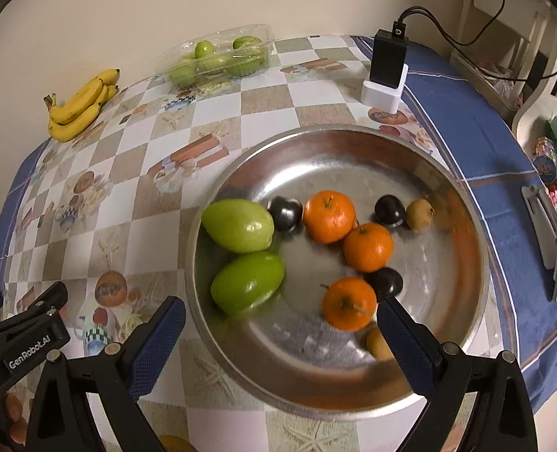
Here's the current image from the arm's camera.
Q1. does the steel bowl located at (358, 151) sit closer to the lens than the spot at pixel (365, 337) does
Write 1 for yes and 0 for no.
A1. 0

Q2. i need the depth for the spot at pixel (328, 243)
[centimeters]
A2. 18.6 centimeters.

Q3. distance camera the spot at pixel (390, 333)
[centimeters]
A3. 8.6 centimeters.

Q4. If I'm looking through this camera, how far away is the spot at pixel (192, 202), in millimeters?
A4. 220 millimeters.

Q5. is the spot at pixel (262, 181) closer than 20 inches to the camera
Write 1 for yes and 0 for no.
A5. 1

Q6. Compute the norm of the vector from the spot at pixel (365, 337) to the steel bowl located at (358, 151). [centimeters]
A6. 15.9 centimeters.

